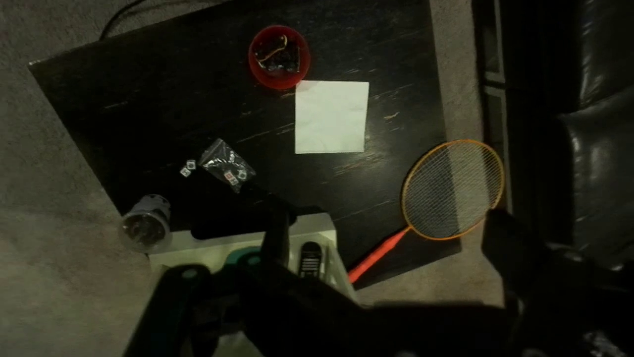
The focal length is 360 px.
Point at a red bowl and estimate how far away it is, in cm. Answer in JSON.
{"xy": [283, 82], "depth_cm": 74.5}
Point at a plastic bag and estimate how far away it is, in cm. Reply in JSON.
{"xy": [221, 161], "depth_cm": 81.8}
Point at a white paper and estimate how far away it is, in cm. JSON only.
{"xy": [331, 102], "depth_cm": 81.8}
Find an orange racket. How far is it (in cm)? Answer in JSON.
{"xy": [452, 190], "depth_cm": 97.3}
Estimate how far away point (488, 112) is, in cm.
133.0
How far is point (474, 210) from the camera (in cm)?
102.7
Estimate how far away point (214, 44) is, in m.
0.728
